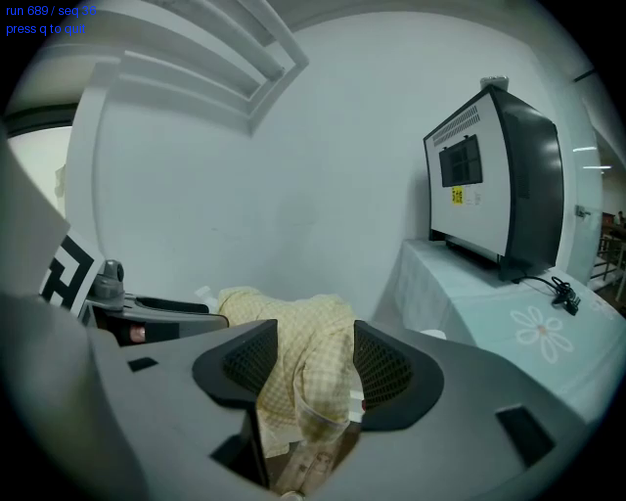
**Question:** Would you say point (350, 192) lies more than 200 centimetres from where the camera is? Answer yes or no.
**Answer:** No.

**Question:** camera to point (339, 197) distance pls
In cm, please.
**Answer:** Point (339, 197) sits 79.7 centimetres from the camera.

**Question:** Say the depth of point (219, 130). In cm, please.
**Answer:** The range from the camera to point (219, 130) is 66.3 centimetres.

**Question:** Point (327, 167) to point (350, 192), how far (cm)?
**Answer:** The distance of point (327, 167) from point (350, 192) is about 19.2 centimetres.

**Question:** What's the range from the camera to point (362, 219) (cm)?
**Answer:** Relative to the camera, point (362, 219) sits at a depth of 78.2 centimetres.

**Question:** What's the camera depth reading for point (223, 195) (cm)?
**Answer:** From where the picture was taken, point (223, 195) is about 74.7 centimetres away.

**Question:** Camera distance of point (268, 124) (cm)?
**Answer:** The distance between the camera and point (268, 124) comes out to 81.6 centimetres.

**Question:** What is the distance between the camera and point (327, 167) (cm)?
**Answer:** The distance between the camera and point (327, 167) comes out to 77.3 centimetres.

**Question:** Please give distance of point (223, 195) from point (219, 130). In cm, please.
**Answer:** The real-world distance between point (223, 195) and point (219, 130) is approximately 42.1 centimetres.

